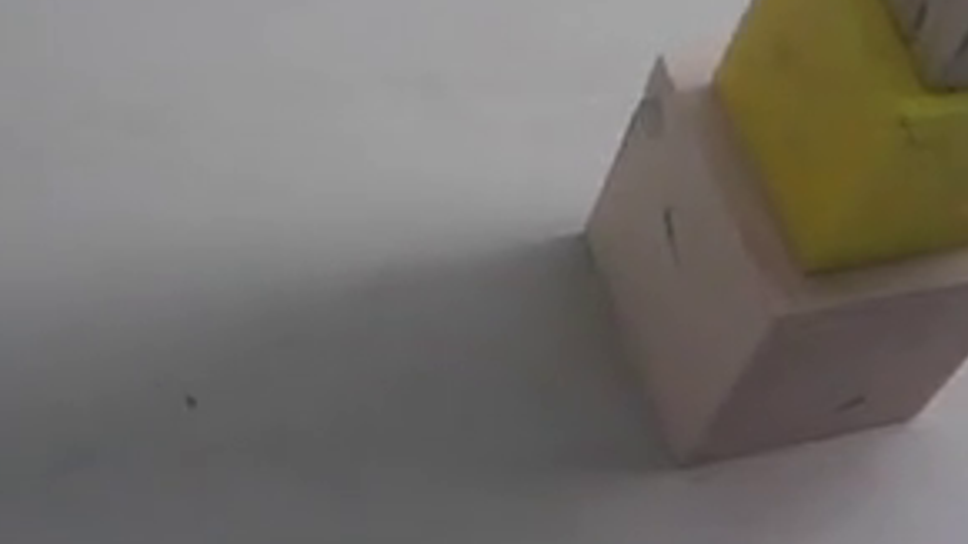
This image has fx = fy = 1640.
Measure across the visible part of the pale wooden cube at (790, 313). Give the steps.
Real size ≈ 10.7 cm
Edges: (599, 201), (930, 396)
Apparent size = √((930 - 599)² + (396 - 201)²) = 384 px
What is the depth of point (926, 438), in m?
0.472
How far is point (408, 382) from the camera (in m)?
0.434
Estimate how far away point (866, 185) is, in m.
0.366
